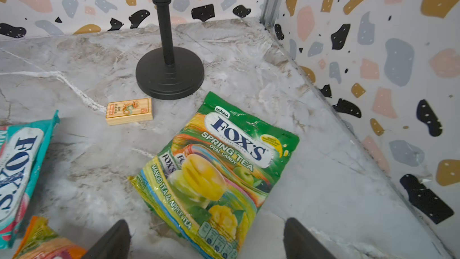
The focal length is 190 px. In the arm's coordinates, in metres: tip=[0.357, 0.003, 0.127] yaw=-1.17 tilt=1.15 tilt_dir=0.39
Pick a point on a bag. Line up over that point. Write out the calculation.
Bag: pixel (206, 183)
Going straight down, the gripper lands at: (201, 253)
Offset right in the picture ≈ 0.003 m
Offset up in the picture ≈ 0.054 m
Picture right, in the arm's axes = (cos(yaw), sin(yaw)) = (cos(-1.17), sin(-1.17)) = (0.390, -0.921)
Picture up, in the arm's axes = (-sin(yaw), cos(yaw)) = (0.921, 0.390)
Move = offset right × picture right + offset up × picture up = 0.003 × (0.390, -0.921) + 0.054 × (0.921, 0.390) = (0.051, 0.018) m
Target = tip + move = (0.357, 0.003) + (0.051, 0.018) = (0.408, 0.021) m
Length of the move = √(0.051² + 0.018²) = 0.054 m
Already lined up (within 0.02 m)? 0.054 ≥ 0.02, so no
